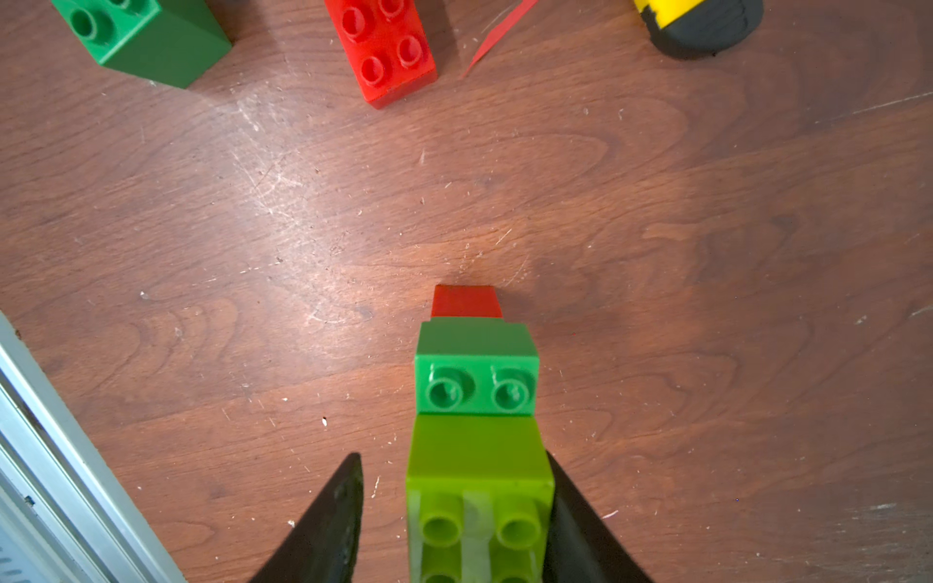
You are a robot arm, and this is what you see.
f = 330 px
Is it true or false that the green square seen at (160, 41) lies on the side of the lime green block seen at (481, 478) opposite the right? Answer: true
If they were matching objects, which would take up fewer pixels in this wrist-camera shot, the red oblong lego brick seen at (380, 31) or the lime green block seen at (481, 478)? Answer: the red oblong lego brick
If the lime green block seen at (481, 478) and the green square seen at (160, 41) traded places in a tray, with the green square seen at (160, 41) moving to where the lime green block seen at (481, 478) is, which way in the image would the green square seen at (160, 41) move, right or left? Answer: right
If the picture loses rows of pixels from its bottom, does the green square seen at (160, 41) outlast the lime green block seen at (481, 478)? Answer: yes
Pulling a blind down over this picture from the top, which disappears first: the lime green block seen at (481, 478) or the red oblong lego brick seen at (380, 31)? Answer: the red oblong lego brick
